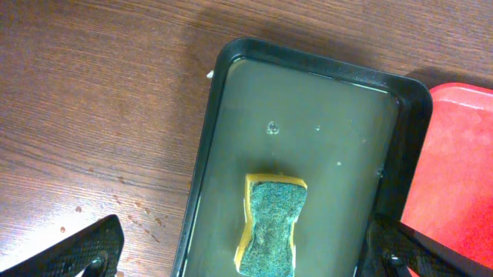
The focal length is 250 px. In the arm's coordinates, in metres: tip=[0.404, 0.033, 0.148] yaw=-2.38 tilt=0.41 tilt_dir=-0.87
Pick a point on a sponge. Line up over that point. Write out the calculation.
Sponge: pixel (274, 191)
Where the gripper would land: (241, 165)
Gap right in the image ≈ 0.029 m
Gap up in the image ≈ -0.020 m
Image right, in the arm's axes = (cos(yaw), sin(yaw)) = (cos(-2.38), sin(-2.38)) = (-0.724, -0.690)
Image up, in the arm's axes = (-sin(yaw), cos(yaw)) = (0.690, -0.724)
Move = gap right × image right + gap up × image up = 0.029 × (-0.724, -0.690) + (-0.020) × (0.690, -0.724) = (-0.035, -0.006) m
New position = tip + move = (0.404, 0.033) + (-0.035, -0.006) = (0.369, 0.027) m
Distance to move = √((-0.035)² + (-0.006)²) = 0.036 m
Lined up to begin with (within 0.02 m)? 0.036 ≥ 0.02, so no
